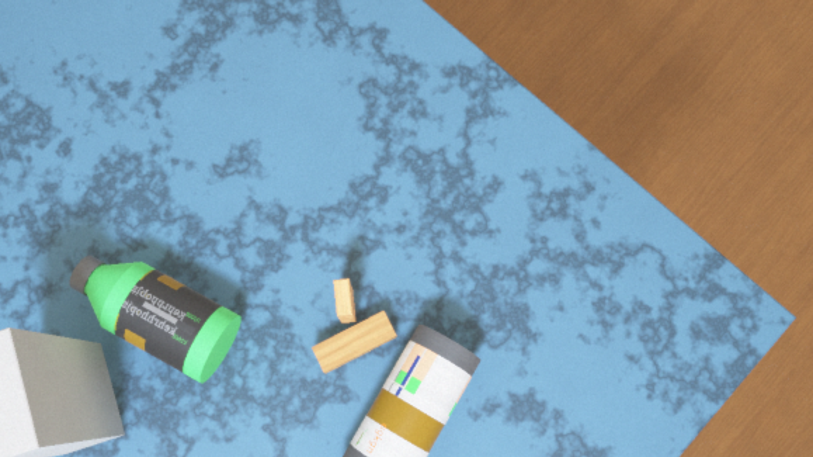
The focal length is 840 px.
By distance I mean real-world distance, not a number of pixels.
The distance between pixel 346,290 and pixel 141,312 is 6.2 inches.
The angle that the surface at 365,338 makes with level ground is 0 degrees.
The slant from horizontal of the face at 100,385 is 90 degrees.
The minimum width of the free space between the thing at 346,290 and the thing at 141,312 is 3.1 inches.
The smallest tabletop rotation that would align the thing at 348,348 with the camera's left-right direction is 27 degrees.
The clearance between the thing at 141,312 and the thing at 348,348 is 2.4 inches.
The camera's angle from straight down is 11 degrees.
